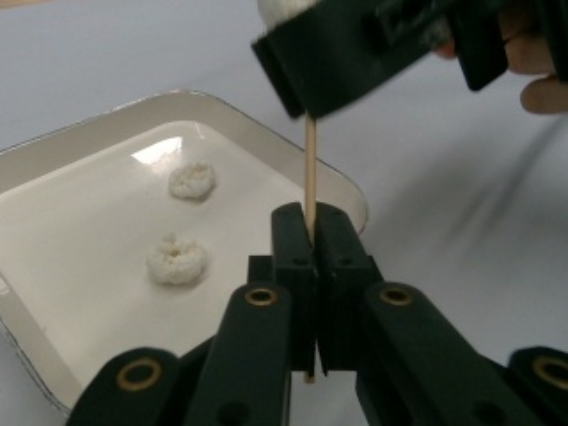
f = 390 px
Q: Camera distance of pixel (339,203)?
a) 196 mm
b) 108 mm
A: a
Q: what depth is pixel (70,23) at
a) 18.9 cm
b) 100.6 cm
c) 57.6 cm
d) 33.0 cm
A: d
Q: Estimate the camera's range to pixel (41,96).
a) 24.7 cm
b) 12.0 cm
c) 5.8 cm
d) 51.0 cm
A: a
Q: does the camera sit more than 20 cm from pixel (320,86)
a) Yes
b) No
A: b
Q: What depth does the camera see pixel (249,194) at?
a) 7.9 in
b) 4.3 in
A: a
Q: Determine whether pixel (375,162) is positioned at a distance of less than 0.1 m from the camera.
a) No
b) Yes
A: a
